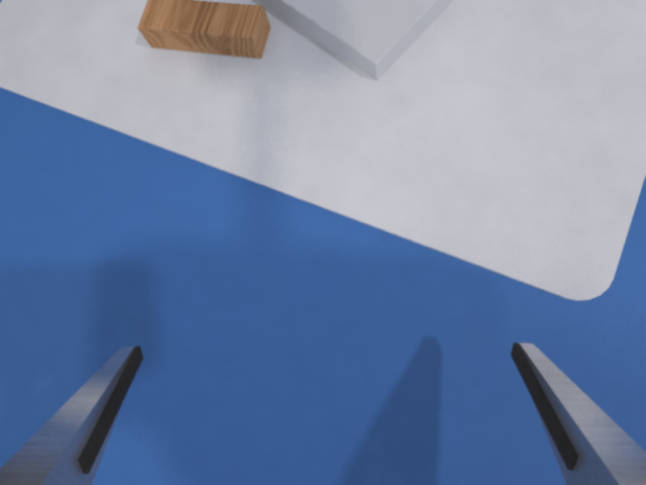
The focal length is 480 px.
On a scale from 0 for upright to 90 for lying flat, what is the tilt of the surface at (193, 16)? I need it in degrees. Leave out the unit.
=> 90
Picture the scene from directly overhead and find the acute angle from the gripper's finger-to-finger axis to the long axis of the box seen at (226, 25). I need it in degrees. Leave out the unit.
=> 13
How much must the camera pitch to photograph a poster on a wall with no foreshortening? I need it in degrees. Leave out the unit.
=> 72
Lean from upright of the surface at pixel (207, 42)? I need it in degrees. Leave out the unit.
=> 0
